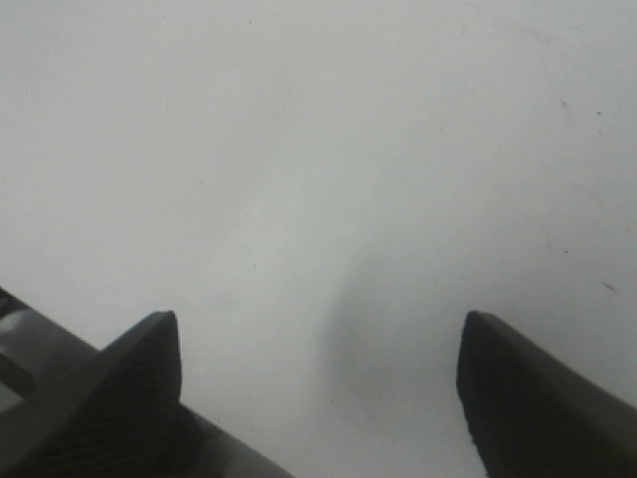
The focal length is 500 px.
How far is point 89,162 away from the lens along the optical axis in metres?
0.26

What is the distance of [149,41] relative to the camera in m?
0.26

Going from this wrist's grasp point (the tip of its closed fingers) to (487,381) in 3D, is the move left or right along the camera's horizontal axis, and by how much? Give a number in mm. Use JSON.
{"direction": "right", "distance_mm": 35}

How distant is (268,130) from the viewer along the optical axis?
245 millimetres

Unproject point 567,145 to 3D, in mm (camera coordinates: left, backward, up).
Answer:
(-112, -226, 33)

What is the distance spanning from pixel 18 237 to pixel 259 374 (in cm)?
14.5

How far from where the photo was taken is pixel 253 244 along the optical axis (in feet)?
0.79

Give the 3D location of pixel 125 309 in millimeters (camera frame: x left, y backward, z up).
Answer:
(95, -247, -44)

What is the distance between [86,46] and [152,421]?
0.749 ft

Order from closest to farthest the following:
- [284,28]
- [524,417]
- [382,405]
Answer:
[524,417]
[382,405]
[284,28]

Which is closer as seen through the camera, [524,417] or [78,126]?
[524,417]

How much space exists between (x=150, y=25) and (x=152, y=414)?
21.9 cm

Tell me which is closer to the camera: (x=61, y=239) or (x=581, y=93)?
(x=581, y=93)

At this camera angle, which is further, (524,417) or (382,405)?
(382,405)

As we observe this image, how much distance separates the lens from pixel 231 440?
0.759ft

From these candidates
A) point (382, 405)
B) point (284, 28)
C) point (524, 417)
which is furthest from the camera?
point (284, 28)

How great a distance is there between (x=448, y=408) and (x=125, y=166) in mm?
194

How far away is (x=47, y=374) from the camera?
0.25m

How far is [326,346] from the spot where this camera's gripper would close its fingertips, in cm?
11.4

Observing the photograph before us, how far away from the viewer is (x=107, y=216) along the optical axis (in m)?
0.25

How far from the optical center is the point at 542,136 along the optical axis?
0.748 feet

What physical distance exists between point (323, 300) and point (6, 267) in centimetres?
16.6

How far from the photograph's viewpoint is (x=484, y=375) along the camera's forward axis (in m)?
0.11

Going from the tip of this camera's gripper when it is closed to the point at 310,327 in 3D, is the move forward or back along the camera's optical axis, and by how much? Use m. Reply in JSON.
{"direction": "forward", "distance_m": 0.112}

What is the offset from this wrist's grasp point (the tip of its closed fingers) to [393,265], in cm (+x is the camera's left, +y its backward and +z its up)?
(-3.5, -11.0, 1.0)

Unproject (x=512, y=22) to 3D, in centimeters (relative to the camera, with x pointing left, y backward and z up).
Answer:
(-9.1, -23.6, 9.3)

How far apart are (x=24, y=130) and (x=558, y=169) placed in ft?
0.88
